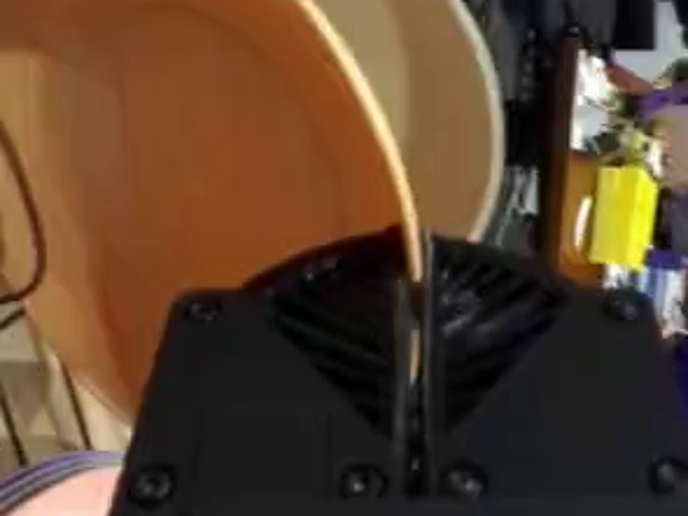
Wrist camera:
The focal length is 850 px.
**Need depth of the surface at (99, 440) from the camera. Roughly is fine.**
approx. 39 centimetres

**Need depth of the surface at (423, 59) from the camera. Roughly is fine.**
approx. 28 centimetres

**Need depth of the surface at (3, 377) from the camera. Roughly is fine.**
approx. 34 centimetres

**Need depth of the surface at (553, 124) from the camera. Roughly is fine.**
approx. 135 centimetres

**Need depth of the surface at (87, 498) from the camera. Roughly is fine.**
approx. 32 centimetres

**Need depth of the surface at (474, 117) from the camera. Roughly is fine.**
approx. 28 centimetres

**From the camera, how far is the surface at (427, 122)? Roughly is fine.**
approx. 29 centimetres

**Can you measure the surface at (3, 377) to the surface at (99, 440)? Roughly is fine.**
approx. 6 centimetres

